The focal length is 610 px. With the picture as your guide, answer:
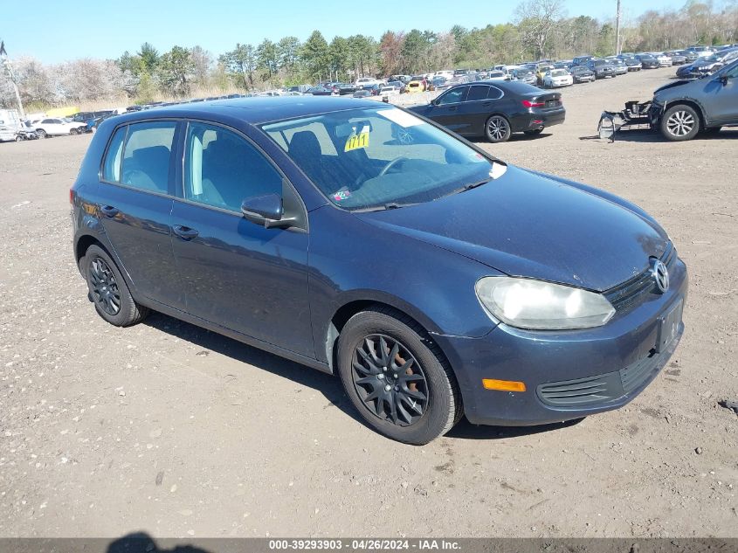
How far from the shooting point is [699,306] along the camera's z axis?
182 inches

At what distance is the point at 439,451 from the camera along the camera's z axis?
128 inches

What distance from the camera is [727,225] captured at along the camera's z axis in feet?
21.0

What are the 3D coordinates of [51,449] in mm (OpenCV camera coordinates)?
(-1890, 1028, 3639)

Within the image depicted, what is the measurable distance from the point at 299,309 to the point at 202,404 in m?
1.05

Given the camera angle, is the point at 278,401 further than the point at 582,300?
Yes

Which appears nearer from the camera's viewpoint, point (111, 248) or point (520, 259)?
point (520, 259)

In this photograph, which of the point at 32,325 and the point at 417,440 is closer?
the point at 417,440

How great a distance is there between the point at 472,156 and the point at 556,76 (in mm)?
43321

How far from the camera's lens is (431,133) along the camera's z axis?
4.53 meters

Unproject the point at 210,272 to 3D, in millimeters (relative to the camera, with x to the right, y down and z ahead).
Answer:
(-1017, -28, 3916)

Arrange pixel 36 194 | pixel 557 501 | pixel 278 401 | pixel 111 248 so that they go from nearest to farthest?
pixel 557 501 → pixel 278 401 → pixel 111 248 → pixel 36 194

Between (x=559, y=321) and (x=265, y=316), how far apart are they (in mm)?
1744

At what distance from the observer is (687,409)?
11.1 ft

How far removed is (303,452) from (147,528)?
857 millimetres

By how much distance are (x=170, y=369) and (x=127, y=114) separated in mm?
2184

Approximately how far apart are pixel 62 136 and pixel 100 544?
1863 inches

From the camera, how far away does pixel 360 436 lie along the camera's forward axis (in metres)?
3.44

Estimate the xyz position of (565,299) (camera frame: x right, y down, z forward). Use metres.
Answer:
(0.90, 0.10, 2.81)

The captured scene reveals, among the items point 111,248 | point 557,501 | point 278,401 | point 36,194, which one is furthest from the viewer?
point 36,194

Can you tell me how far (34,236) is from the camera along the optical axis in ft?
30.6

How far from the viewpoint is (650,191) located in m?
8.21

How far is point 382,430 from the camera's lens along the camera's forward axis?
11.0 feet
